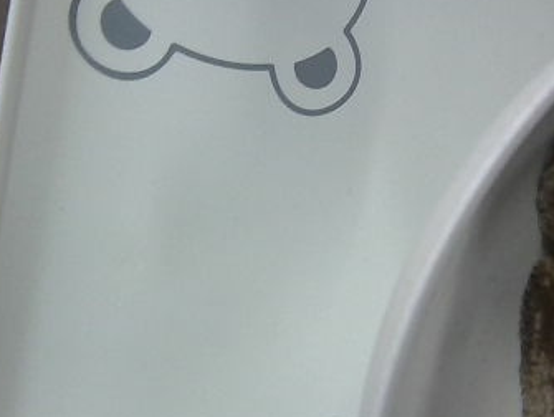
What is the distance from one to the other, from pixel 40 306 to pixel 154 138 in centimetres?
6.8

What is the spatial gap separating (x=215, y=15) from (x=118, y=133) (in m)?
0.053

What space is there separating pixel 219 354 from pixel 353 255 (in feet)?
0.208

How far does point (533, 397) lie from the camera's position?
16.1 centimetres

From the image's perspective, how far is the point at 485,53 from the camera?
0.303m

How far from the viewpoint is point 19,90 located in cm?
24.6

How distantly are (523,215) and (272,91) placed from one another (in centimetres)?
13.9

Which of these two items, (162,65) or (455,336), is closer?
(455,336)

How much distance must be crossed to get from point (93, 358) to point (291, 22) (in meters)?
0.137

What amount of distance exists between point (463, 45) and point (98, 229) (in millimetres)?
156

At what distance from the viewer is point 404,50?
29.1 cm

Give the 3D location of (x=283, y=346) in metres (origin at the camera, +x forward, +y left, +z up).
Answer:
(0.291, -0.003, -0.052)

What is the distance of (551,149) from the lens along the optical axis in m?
0.153

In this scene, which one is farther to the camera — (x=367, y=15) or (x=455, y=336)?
(x=367, y=15)

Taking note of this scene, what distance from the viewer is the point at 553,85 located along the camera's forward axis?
145 mm

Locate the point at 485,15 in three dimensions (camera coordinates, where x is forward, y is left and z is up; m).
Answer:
(0.300, -0.082, 0.076)

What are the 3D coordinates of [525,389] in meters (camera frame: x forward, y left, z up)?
(0.162, -0.053, -0.038)

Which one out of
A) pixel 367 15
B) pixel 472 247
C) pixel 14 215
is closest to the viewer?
pixel 472 247

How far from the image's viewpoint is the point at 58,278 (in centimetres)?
26.0

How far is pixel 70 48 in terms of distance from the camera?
251 mm

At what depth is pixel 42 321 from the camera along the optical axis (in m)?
0.260

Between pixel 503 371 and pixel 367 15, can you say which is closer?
pixel 503 371

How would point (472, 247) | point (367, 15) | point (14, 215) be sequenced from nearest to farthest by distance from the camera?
point (472, 247) → point (14, 215) → point (367, 15)
